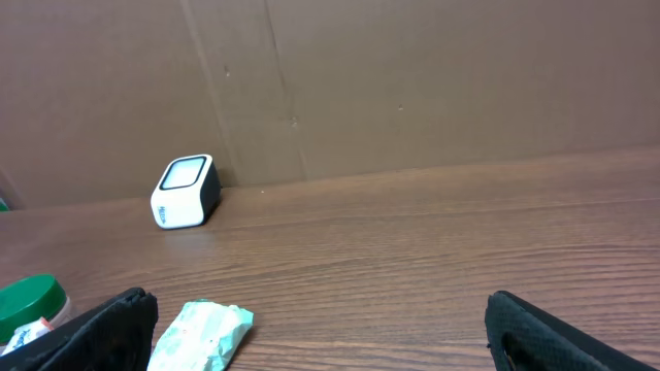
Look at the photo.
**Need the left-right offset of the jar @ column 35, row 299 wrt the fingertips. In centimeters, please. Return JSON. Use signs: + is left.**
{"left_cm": 26.9}

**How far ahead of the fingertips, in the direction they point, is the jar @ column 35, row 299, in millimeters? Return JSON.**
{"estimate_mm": 159}

